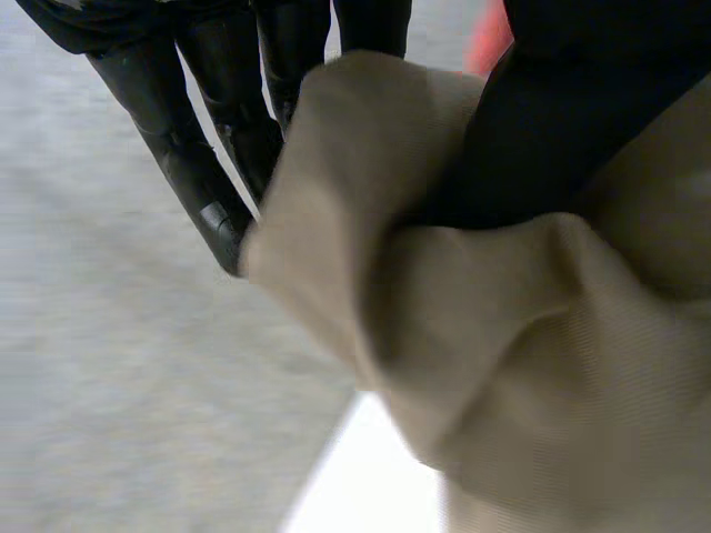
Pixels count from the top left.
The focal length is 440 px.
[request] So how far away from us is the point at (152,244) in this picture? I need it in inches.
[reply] Looks like 24.5 inches.
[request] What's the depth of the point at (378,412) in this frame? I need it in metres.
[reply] The depth is 0.533 metres.
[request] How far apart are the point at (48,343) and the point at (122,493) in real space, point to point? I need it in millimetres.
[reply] My estimate is 211 millimetres.
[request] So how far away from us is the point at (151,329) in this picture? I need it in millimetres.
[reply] About 594 millimetres.
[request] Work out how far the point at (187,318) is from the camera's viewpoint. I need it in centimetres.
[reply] The depth is 61.3 centimetres.
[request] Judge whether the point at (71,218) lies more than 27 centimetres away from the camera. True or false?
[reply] true
